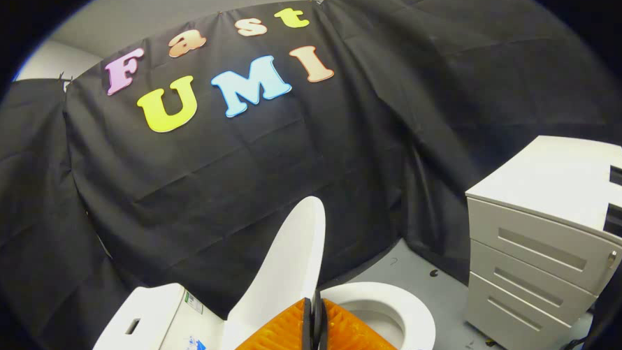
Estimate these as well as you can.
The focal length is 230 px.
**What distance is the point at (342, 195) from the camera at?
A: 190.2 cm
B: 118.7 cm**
B

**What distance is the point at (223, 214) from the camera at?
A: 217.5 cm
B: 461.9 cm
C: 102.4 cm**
C

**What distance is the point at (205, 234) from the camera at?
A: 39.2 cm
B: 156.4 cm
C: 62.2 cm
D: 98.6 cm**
D

